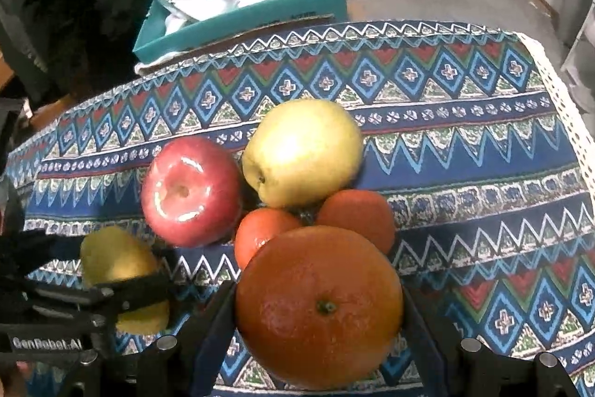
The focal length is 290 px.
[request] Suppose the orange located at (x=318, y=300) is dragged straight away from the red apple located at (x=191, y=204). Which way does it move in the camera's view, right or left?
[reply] right
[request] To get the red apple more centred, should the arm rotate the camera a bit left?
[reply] yes
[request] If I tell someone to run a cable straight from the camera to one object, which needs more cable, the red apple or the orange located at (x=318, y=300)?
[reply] the red apple
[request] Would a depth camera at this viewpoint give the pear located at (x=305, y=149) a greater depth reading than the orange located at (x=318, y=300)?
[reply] yes
